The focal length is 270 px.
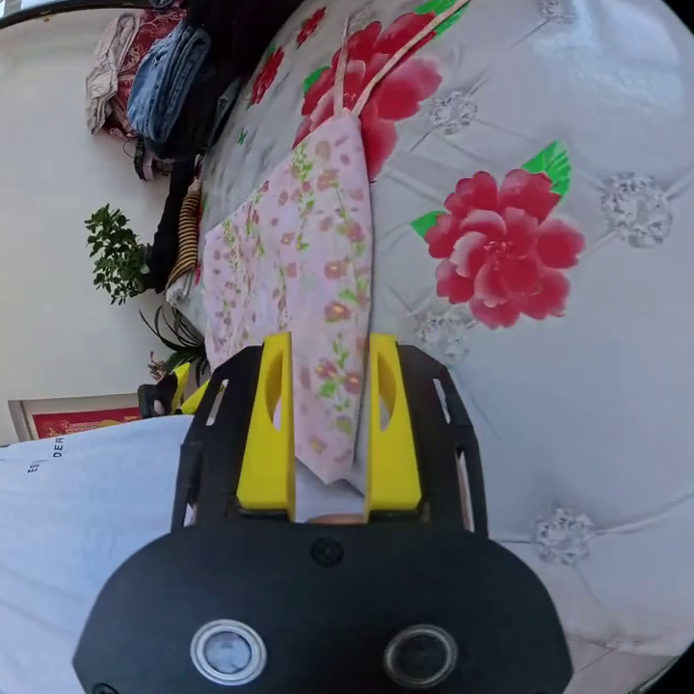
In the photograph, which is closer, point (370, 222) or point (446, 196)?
point (446, 196)

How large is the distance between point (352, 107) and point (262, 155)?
0.23 metres

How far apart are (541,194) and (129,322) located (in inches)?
70.55

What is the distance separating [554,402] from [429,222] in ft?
0.37

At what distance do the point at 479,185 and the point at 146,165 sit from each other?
1651 millimetres

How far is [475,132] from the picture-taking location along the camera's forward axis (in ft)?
0.35

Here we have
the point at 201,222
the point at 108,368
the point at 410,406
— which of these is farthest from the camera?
the point at 108,368

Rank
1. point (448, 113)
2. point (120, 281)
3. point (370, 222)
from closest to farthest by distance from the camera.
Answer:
point (448, 113)
point (370, 222)
point (120, 281)

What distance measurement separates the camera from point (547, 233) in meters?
0.09

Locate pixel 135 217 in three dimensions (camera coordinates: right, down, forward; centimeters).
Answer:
(-119.6, -74.8, 113.1)

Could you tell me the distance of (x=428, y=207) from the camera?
0.14 metres

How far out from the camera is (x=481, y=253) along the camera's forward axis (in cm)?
12.0

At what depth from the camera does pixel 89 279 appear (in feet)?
3.44

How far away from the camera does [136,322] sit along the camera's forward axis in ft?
4.20

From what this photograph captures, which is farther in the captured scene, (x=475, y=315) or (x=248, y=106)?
(x=248, y=106)

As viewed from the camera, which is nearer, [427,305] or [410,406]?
[410,406]

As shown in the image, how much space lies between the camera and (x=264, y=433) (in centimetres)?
7.4

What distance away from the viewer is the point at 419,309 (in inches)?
5.97

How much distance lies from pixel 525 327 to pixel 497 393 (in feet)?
0.11

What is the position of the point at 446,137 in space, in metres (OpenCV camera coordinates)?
(0.060, -0.118, 0.121)

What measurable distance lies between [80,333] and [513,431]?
189.1cm

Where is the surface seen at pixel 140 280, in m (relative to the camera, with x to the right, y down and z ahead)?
(-0.875, -0.286, 0.913)

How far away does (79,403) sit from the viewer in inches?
48.27
